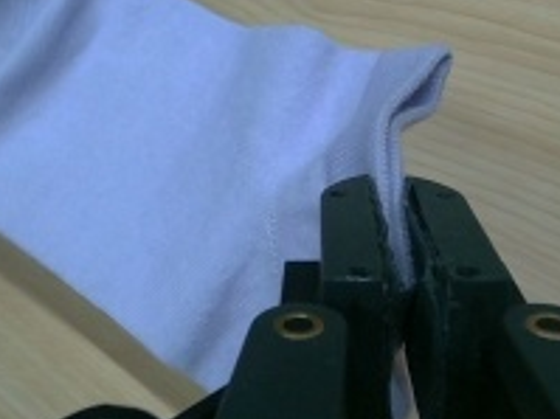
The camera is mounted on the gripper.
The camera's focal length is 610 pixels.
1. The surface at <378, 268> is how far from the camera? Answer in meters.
Approximately 0.078 meters.
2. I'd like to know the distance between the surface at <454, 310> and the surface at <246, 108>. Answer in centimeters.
About 8.7 centimeters, straight-line.
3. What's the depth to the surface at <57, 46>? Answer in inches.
Roughly 6.9 inches from the viewpoint.
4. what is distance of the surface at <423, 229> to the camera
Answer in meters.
Maybe 0.090 meters.
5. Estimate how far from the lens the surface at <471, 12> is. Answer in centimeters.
21.3 centimeters or so.
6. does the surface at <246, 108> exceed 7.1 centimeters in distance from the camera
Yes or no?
Yes
